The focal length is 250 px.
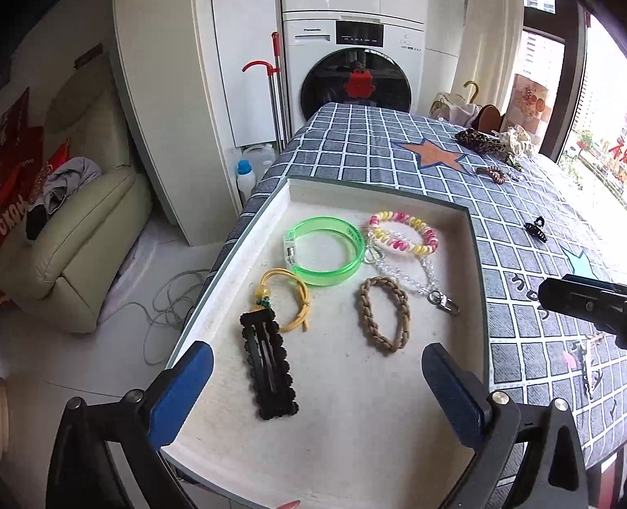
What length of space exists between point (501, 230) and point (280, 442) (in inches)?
13.31

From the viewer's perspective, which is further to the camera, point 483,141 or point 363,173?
point 483,141

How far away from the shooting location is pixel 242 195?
3.343 feet

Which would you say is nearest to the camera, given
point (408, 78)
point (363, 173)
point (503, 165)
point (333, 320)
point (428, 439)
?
point (428, 439)

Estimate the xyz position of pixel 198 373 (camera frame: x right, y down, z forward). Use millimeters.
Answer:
(-49, 49, 89)

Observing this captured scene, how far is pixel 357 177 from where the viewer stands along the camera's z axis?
335 mm

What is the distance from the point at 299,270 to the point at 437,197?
0.221m

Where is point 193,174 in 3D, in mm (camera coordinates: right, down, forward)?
(-428, -292, 791)

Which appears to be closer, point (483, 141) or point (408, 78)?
point (483, 141)

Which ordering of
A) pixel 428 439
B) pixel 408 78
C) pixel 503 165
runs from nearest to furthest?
pixel 428 439
pixel 503 165
pixel 408 78

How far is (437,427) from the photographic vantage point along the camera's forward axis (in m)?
0.128

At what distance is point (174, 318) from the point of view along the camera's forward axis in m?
0.805

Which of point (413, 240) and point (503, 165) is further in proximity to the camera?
point (503, 165)

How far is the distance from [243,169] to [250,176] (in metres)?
0.047

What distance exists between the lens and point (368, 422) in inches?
5.37

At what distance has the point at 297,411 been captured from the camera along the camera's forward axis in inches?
5.61

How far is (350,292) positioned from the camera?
8.10 inches

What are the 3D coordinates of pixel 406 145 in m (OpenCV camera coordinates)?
(0.171, -0.204, 0.411)

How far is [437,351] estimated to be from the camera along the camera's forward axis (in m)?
0.091

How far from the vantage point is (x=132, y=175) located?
2.586 feet

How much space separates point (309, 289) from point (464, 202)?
0.253 m

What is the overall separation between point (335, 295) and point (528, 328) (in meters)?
0.199

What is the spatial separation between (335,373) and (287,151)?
14.14 inches
